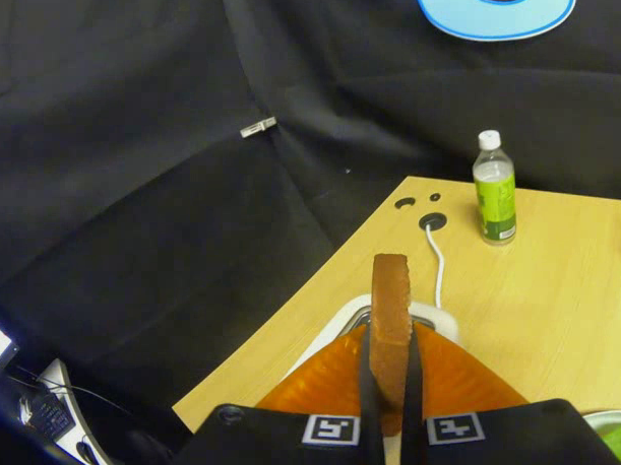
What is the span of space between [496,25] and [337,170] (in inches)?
24.28

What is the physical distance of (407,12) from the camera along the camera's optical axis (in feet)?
1.591

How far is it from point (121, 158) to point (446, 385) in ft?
2.477

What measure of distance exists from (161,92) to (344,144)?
50.2cm

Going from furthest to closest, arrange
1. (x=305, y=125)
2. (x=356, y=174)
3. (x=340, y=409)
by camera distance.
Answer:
(x=356, y=174) > (x=305, y=125) > (x=340, y=409)

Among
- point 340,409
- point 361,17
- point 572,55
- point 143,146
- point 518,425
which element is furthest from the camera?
point 143,146

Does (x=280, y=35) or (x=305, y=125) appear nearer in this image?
(x=280, y=35)

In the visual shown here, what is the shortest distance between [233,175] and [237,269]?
0.904ft

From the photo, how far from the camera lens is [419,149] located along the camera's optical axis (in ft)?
2.419

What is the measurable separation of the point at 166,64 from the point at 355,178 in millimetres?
630

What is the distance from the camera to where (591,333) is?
11.52 inches

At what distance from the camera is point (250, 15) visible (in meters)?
0.682

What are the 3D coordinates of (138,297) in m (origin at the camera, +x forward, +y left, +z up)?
(0.711, 0.420, -0.186)

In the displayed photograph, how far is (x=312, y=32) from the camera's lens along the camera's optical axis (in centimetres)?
66.0

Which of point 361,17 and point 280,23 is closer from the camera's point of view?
point 361,17

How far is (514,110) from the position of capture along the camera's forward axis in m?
0.495

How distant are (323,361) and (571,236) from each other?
0.516 metres

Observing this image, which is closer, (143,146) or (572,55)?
(572,55)

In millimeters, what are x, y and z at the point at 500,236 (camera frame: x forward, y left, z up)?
(476, -303, -13)

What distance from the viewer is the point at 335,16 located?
0.589 metres

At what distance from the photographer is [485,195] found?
447 millimetres

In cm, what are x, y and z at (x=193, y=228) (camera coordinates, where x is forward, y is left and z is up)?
(77.9, 28.6, 0.3)

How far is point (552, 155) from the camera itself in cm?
50.2
